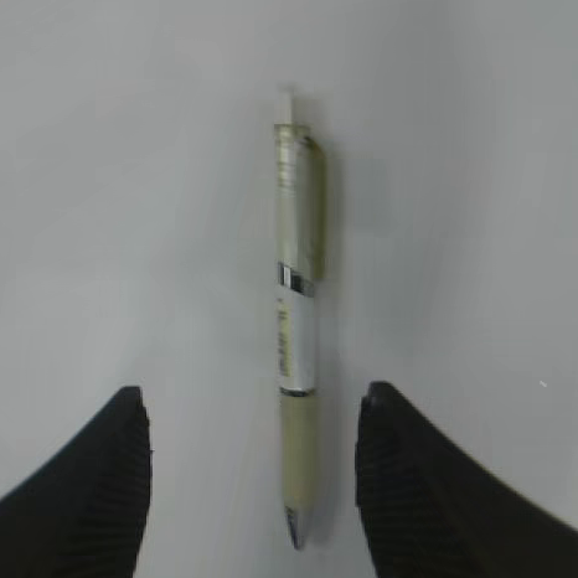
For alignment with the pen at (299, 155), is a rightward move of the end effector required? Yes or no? yes
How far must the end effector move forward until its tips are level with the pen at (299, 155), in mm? 90 millimeters
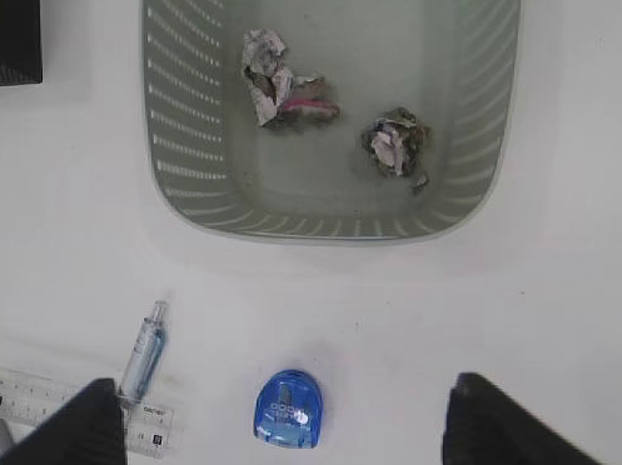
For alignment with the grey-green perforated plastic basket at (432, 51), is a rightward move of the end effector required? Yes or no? yes
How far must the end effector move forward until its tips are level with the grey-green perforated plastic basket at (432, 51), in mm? 248 millimeters
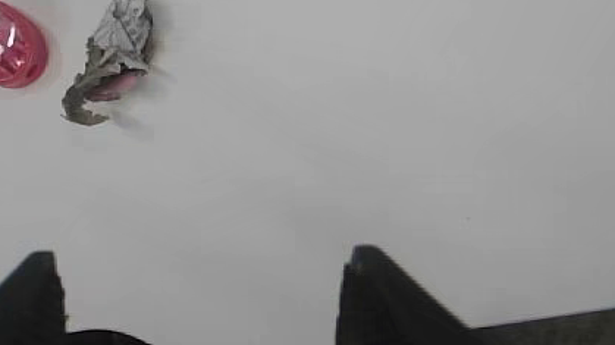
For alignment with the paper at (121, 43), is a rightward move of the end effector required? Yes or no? no
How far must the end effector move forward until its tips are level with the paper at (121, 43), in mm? 228 millimeters
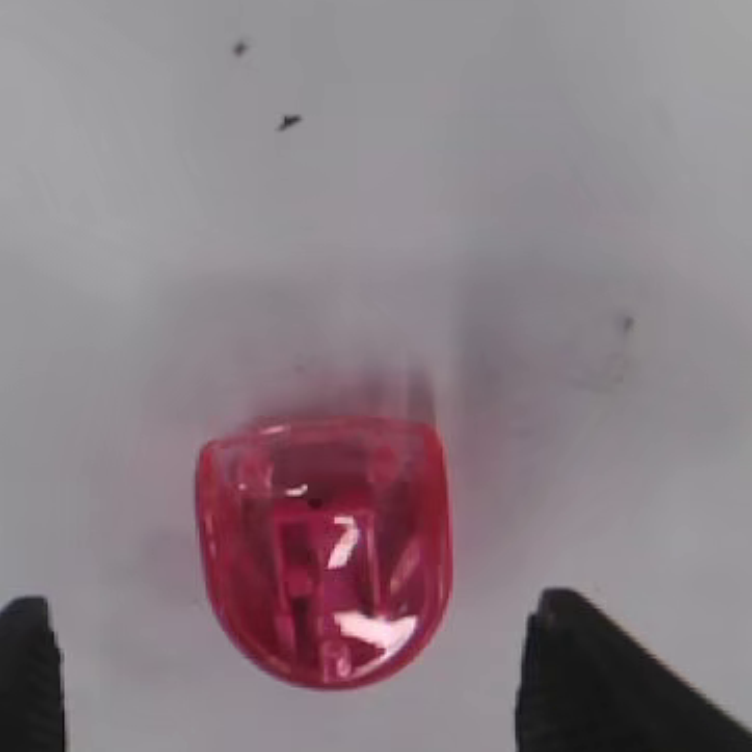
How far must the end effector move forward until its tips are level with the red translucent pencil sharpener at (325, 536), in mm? 25 millimeters
